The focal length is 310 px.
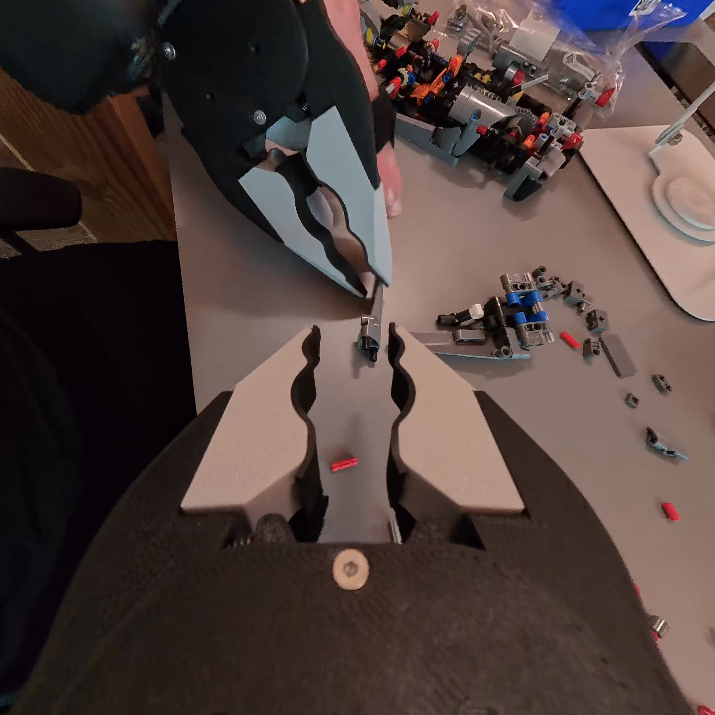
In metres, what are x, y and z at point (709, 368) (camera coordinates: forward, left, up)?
(0.248, -0.281, -0.008)

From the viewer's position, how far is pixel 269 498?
2.54 inches

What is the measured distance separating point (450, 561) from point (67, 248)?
0.480 metres

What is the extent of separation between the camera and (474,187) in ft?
0.915

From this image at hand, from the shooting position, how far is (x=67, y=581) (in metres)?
0.210

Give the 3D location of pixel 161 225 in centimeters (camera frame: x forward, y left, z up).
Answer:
(69.9, 45.1, 30.4)

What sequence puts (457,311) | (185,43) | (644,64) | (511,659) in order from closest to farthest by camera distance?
(511,659), (185,43), (457,311), (644,64)

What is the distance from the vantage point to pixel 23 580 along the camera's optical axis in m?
0.188

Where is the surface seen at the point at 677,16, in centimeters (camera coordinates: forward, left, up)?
(35.4, -36.6, 39.1)

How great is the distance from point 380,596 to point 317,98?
18.1cm

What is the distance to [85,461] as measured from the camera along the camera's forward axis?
22.3cm

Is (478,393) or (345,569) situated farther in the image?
(478,393)

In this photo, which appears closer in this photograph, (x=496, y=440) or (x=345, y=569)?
(x=345, y=569)

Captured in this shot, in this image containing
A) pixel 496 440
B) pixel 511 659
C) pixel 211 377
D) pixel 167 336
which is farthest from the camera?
pixel 167 336

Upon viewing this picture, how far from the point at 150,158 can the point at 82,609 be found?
808 mm

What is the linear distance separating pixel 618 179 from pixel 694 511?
11.74 inches

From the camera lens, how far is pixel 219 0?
0.391 ft

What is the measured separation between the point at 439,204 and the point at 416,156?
5.6 cm

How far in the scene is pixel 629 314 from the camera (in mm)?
255

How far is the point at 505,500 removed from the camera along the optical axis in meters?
0.064

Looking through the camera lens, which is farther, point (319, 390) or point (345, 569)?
point (319, 390)

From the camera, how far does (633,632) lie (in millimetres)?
47

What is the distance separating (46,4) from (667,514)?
349 mm
